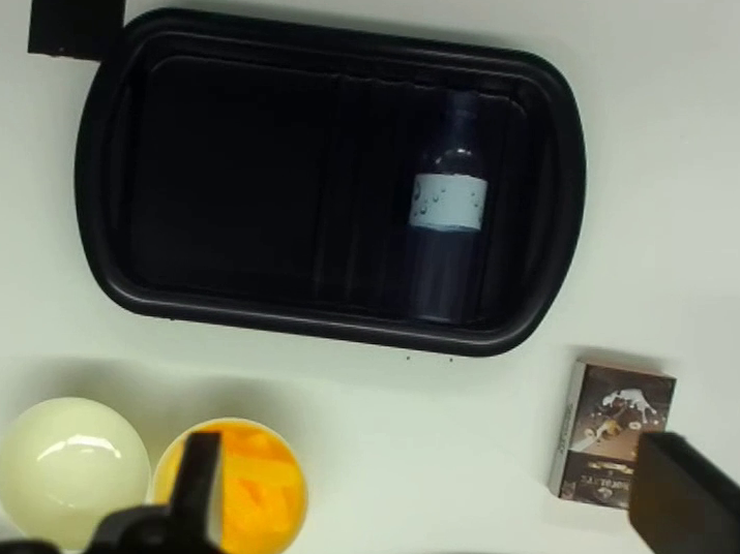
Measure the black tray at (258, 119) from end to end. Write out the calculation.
True size: about 25.9 cm
Endpoints: (76, 151), (581, 214)
Size in pixels = sqrt((581 - 76)^2 + (214 - 151)^2) = 509 px
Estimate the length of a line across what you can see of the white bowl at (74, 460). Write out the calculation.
True size: about 7.9 cm
Endpoints: (9, 515), (128, 422)
Size in pixels = sqrt((128 - 9)^2 + (515 - 422)^2) = 151 px
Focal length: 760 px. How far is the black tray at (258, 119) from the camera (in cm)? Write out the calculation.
Distance from the camera = focal length * true size / size in pixels = 760 * 25.9 / 509 = 38.7 cm
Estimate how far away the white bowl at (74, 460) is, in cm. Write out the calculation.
Distance from the camera = focal length * true size / size in pixels = 760 * 7.9 / 151 = 39.8 cm
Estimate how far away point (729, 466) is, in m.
0.429
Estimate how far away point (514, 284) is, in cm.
40.0
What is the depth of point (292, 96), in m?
0.404
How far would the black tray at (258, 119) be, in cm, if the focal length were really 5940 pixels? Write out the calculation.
Distance from the camera = focal length * true size / size in pixels = 5940 * 25.9 / 509 = 302.3 cm
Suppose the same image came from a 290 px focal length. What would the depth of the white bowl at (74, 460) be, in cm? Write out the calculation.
Distance from the camera = focal length * true size / size in pixels = 290 * 7.9 / 151 = 15.2 cm
